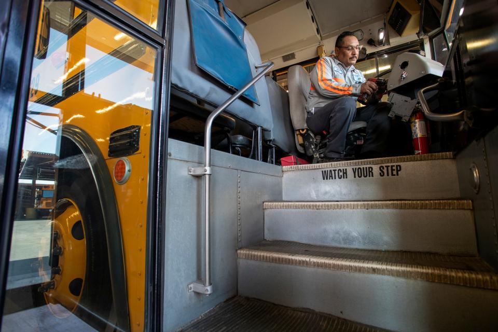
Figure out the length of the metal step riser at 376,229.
The maximum extent of the metal step riser at 376,229 is roughly 744 mm.
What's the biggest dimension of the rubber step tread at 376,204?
End to end, the rubber step tread at 376,204 spans about 735 mm.
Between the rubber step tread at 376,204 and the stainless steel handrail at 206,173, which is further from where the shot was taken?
In terms of distance to the camera, between the stainless steel handrail at 206,173 and the rubber step tread at 376,204 the larger belongs to the rubber step tread.
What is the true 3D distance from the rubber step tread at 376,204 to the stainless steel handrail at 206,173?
The segment joining the rubber step tread at 376,204 and the stainless steel handrail at 206,173 has a length of 613 mm.
